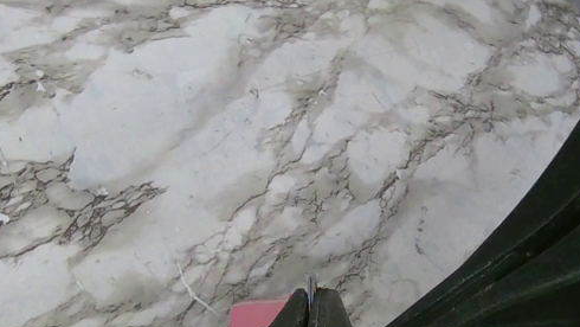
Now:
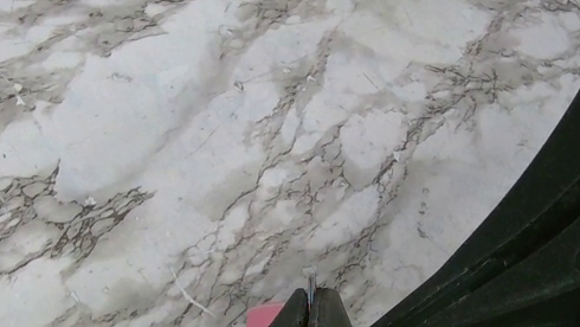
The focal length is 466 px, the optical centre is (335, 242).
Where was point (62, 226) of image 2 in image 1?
[72, 214]
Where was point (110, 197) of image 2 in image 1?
[123, 189]
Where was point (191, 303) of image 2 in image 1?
[194, 300]
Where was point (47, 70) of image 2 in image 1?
[70, 60]
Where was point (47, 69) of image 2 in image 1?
[70, 59]
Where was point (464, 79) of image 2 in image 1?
[464, 108]
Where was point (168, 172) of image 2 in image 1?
[181, 169]
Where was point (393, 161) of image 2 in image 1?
[396, 178]
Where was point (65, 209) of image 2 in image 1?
[77, 196]
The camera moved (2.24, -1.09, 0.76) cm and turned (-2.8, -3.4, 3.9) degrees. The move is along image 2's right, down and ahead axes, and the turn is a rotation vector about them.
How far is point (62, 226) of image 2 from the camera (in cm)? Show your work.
Match in image 1: (72, 214)
Lens distortion: small
Corrected for the turn = (72, 214) rotated by (2.8, 3.4, -3.9) degrees = (105, 209)
Shift in x = 105 − 62 = 43 px
Pixels from centre = 105 − 335 = -230 px
Depth = (focal length × move right − pixels from centre × move ahead) ÷ shift = (466 × 2.24 − (-230) × 0.76) ÷ 43 = (1043.84 − (-174.8)) ÷ 43 = 1218.64 ÷ 43 = 28.3 cm
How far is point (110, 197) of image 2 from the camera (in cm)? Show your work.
Match in image 1: (123, 189)
Lens distortion: small
Corrected for the turn = (123, 189) rotated by (2.8, 3.4, -3.9) degrees = (151, 181)
Shift in x = 151 − 110 = 41 px
Pixels from centre = 151 − 335 = -184 px
Depth = (focal length × move right − pixels from centre × move ahead) ÷ shift = (466 × 2.24 − (-184) × 0.76) ÷ 41 = (1043.84 − (-139.84)) ÷ 41 = 1183.68 ÷ 41 = 28.9 cm
